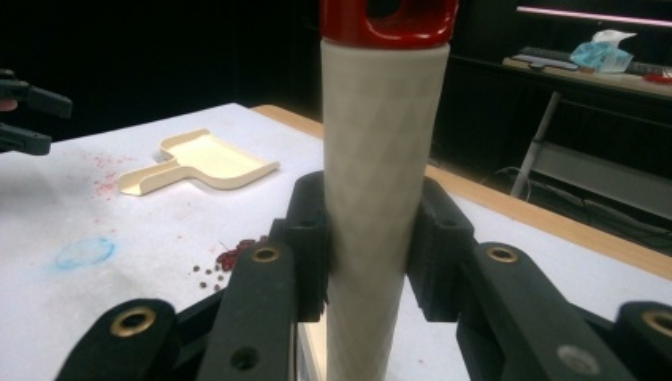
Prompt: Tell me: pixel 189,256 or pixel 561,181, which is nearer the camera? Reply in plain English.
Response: Closer: pixel 189,256

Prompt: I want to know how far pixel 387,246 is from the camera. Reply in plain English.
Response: Somewhere near 8.5 cm.

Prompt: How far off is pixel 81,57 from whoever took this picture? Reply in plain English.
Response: Approximately 102.0 cm.

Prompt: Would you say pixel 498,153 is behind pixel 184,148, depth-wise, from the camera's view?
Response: Yes.

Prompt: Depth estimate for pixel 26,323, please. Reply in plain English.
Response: Roughly 27.2 cm from the viewpoint.

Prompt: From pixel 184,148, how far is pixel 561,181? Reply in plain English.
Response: Looks like 172.7 cm.

